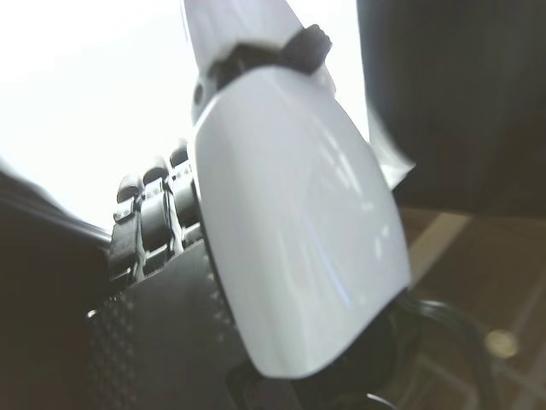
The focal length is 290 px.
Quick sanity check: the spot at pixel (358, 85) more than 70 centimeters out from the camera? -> Nope
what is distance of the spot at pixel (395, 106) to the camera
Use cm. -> 60.1 centimeters
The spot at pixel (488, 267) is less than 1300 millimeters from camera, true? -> Nope
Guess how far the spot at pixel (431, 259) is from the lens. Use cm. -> 191.1 centimeters
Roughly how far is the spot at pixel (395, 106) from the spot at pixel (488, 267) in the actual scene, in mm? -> 1795 millimeters
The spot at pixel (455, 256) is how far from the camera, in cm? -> 191.5 centimeters
